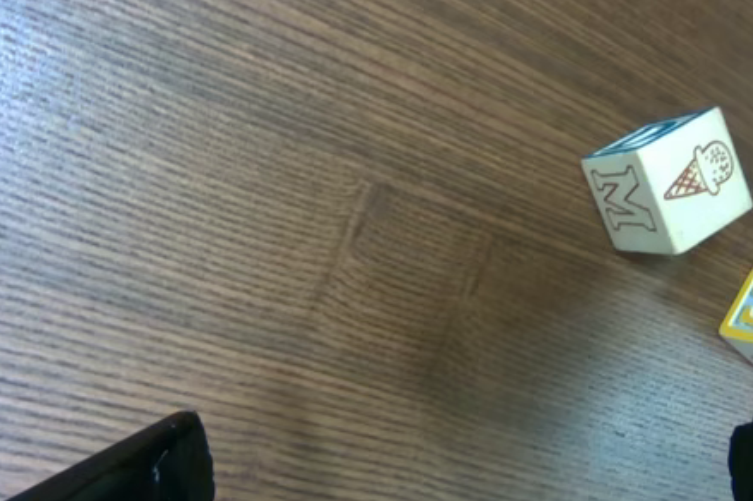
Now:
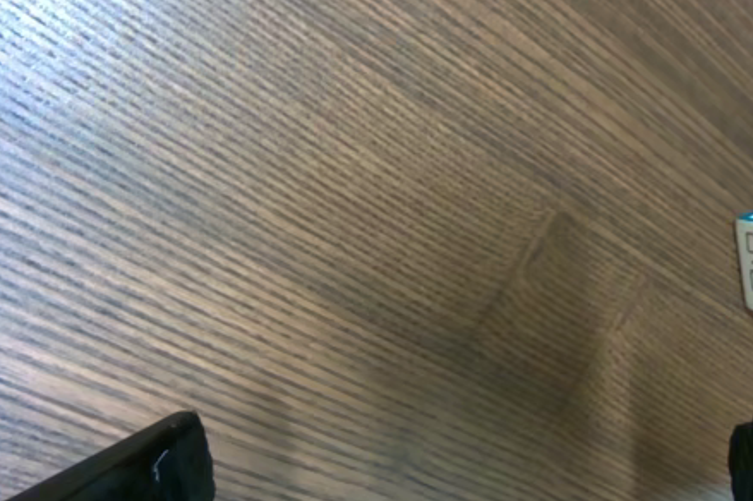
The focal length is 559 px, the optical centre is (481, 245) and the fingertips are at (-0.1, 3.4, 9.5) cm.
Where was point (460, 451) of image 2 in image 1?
[319, 446]
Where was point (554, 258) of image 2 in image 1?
[381, 230]
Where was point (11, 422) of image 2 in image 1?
out of view
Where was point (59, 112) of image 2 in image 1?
out of view
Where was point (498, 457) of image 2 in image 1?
[364, 446]
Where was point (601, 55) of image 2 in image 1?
[387, 17]
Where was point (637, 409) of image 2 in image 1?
[514, 373]
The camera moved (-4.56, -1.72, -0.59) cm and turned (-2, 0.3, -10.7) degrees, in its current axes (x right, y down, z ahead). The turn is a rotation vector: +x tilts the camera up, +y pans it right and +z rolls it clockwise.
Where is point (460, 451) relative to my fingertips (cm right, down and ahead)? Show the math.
Same point in image 1: (319, 446)
Lens distortion: small
Without the rotation = (319, 446) rotated by (2, -0.3, 10.7) degrees = (285, 391)
Shift in x = 285 - 460 = -175 px
Pixels from centre = 285 - 481 = -196 px
Depth = (focal length × move right - pixels from centre × move ahead) / shift = (559 × (-4.56) - (-196) × (-0.59)) / (-175) = (-2549.04 - 115.64) / (-175) = -2664.68 / (-175) = 15.2 cm
Right of the camera = (x - centre x) × depth / focal length = (460 - 481) × 15.2 / 559 = -0.6 cm
Down from the camera = (y - centre y) × depth / focal length = (451 - 245) × 15.2 / 559 = 5.6 cm
Offset = (right, down, depth) - fingertips = (-0.6, 5.6, 15.2) - (-0.1, 3.4, 9.5) = (-0.5, 2.2, 5.7) cm
Is that point where the fingertips would close? no
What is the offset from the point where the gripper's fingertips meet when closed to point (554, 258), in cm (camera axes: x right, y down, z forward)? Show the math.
Same point in image 1: (381, 230)
Lens distortion: small
Without the rotation = (381, 230) rotated by (2, -0.3, 10.7) degrees = (384, 192)
Shift in x = 384 - 554 = -170 px
Pixels from centre = 384 - 481 = -97 px
Depth = (focal length × move right - pixels from centre × move ahead) / shift = (559 × (-4.56) - (-97) × (-0.59)) / (-170) = (-2549.04 - 57.23) / (-170) = -2606.27 / (-170) = 15.3 cm
Right of the camera = (x - centre x) × depth / focal length = (554 - 481) × 15.3 / 559 = 2.0 cm
Down from the camera = (y - centre y) × depth / focal length = (258 - 245) × 15.3 / 559 = 0.4 cm
Offset = (right, down, depth) - fingertips = (2.0, 0.4, 15.3) - (-0.1, 3.4, 9.5) = (2.1, -3.0, 5.8) cm
Is that point where the fingertips would close? no
